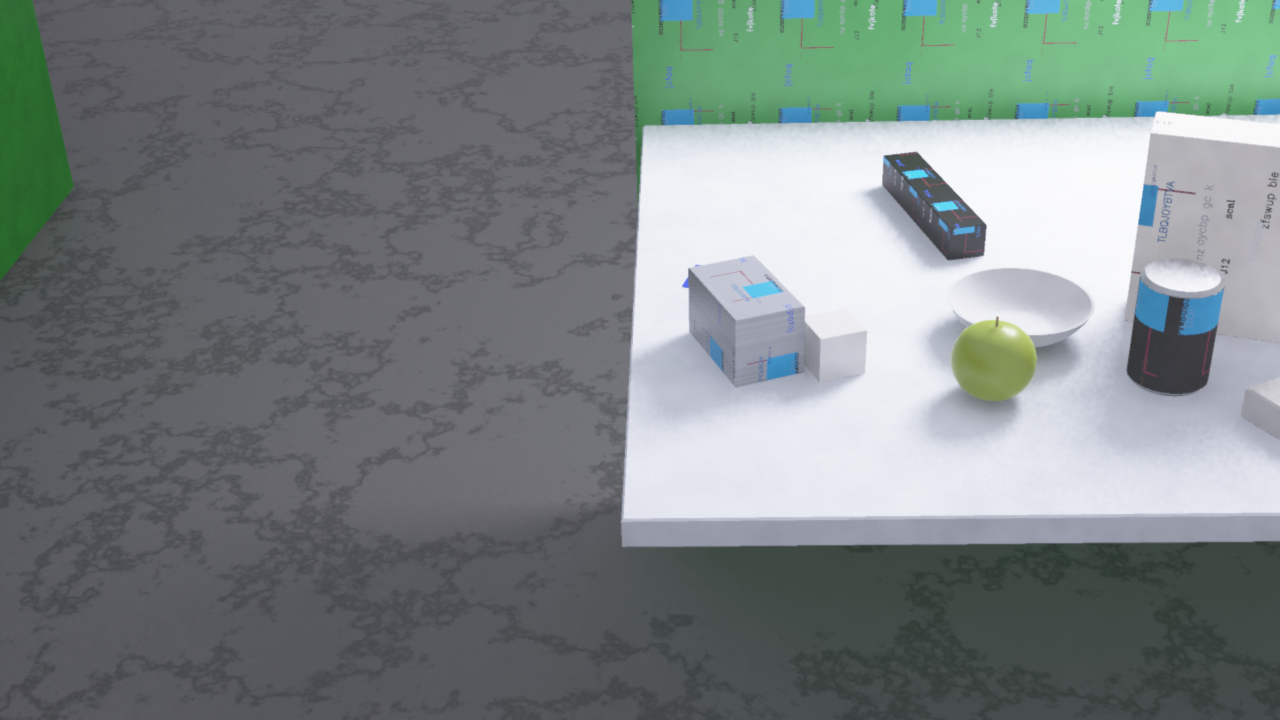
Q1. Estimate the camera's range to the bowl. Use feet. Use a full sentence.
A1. The distance between the lens and the bowl is 5.4 feet.

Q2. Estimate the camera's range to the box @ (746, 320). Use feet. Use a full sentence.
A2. The distance between the lens and the box @ (746, 320) is 4.9 feet.

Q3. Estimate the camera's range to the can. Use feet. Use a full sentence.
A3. The distance between the lens and the can is 4.8 feet.

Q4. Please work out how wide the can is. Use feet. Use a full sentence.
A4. The real-world width of the can is close to 0.2 feet.

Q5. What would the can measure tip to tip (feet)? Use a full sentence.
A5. The longest side of the can is approximately 0.4 feet.

